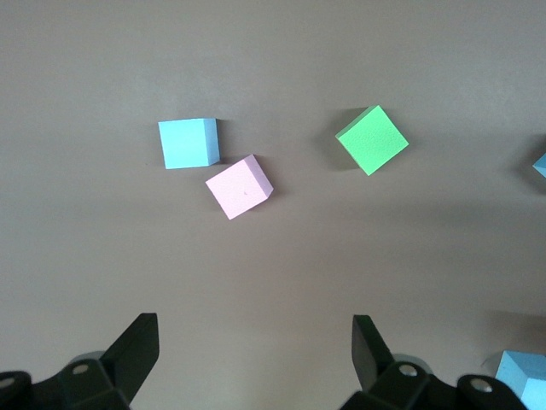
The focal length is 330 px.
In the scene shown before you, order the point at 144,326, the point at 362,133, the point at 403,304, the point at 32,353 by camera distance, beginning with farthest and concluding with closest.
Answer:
the point at 32,353 > the point at 403,304 > the point at 362,133 > the point at 144,326

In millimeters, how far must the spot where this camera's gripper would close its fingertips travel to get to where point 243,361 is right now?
463

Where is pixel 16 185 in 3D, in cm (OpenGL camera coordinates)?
(-41.8, 3.7, -52.8)

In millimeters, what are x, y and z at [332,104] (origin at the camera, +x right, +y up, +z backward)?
(77, 142, -451)

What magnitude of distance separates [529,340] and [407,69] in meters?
0.456

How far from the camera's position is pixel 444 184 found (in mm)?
464

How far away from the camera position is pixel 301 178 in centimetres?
48.2

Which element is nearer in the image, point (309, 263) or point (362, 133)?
point (362, 133)

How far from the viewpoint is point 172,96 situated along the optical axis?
1.537 feet

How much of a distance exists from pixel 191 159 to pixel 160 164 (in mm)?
93

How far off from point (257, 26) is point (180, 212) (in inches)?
11.31

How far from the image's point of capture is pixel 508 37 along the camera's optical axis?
410 millimetres

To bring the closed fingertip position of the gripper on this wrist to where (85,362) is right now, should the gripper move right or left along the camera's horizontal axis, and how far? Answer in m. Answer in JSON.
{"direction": "left", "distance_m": 0.051}

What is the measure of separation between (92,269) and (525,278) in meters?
0.685

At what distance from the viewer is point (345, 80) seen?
0.441 m

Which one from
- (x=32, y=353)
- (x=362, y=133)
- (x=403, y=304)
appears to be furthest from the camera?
(x=32, y=353)

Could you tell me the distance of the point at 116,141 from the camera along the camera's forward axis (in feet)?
1.619

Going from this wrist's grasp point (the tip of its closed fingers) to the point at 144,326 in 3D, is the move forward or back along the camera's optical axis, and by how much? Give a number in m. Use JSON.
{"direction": "back", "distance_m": 0.029}

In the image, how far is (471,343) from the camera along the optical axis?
525mm

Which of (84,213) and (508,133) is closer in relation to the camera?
(508,133)

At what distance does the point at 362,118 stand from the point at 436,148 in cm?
13.0

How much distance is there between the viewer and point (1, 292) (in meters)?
0.587

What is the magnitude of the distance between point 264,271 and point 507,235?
1.186 ft

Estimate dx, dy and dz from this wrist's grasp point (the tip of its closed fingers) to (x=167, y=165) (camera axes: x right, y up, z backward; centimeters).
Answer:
(-13.2, 11.9, -27.0)

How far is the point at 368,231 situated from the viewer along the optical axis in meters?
0.493

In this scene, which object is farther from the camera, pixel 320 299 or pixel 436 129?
pixel 320 299

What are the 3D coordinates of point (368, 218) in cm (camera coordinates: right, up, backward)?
(13.7, -1.4, -48.8)
